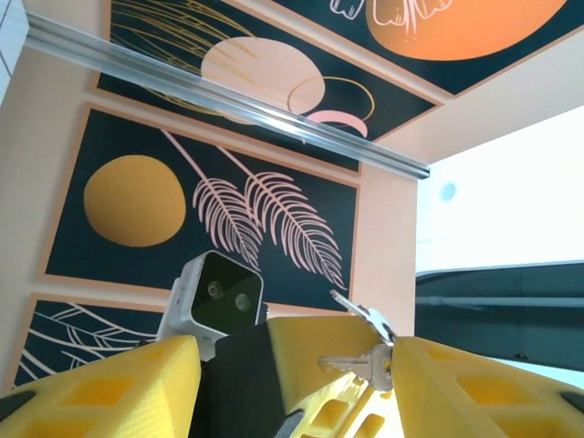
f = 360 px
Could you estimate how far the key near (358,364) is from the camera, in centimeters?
11.0 centimeters
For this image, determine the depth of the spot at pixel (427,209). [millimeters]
2577 millimeters
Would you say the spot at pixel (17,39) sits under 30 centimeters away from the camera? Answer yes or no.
no
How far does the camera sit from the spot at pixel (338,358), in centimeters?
11.2 centimeters
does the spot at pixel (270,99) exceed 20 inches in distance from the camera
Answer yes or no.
yes
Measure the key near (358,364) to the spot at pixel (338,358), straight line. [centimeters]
0.6 centimeters
